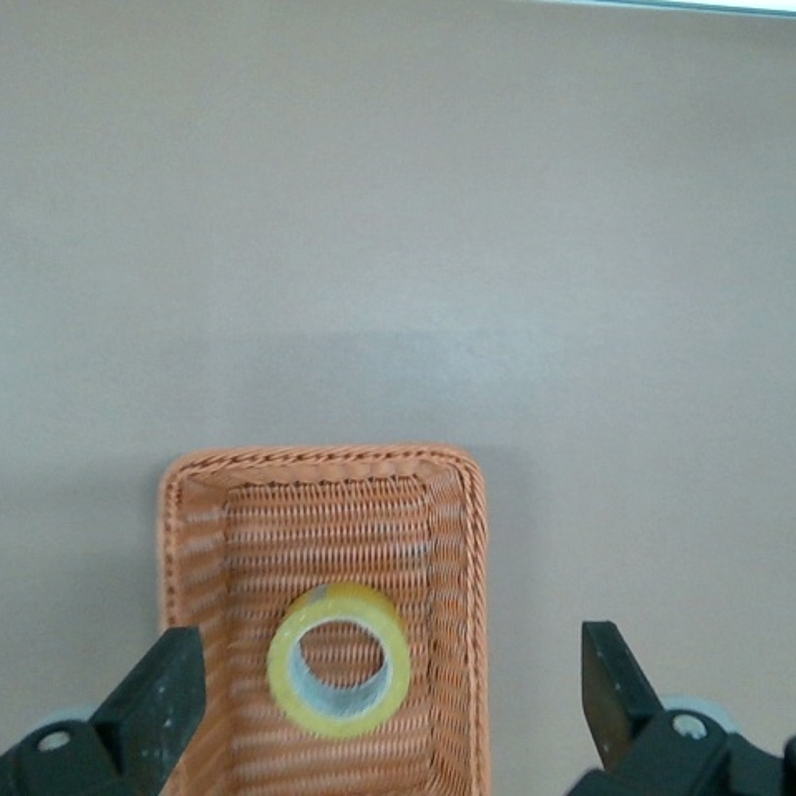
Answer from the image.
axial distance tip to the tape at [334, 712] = 0.317 metres
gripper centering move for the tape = left: 0.066 metres; down: 0.225 metres
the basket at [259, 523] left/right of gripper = left
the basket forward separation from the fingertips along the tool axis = 0.358 metres
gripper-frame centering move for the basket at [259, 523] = left: 0.131 metres; down: 0.083 metres
